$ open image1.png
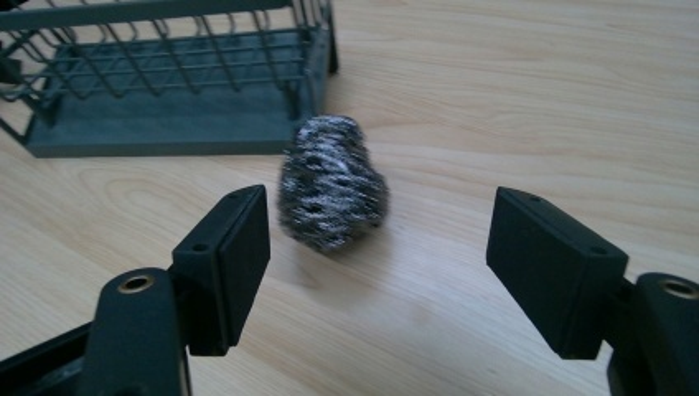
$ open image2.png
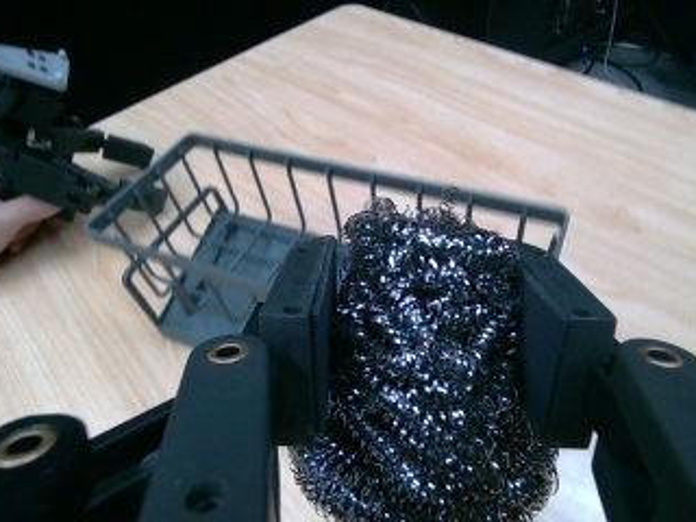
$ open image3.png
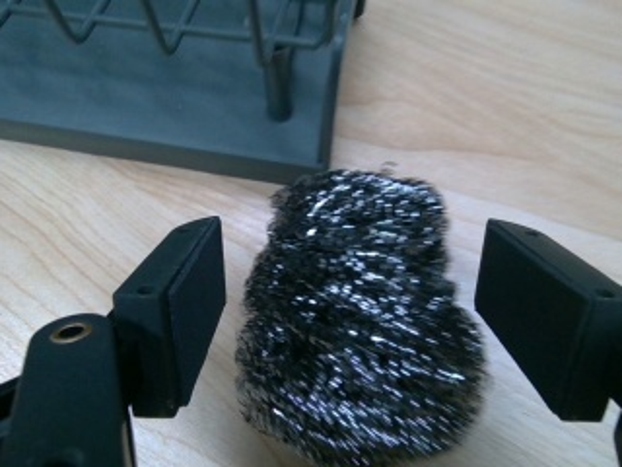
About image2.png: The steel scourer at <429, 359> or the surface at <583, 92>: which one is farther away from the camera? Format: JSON {"estimate": "surface at <583, 92>"}
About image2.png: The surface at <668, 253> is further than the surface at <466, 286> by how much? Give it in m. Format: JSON {"estimate_m": 0.222}
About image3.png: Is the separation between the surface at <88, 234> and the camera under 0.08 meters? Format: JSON {"estimate": false}
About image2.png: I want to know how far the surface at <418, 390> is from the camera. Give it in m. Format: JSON {"estimate_m": 0.084}
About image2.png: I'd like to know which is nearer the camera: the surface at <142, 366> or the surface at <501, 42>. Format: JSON {"estimate": "surface at <142, 366>"}
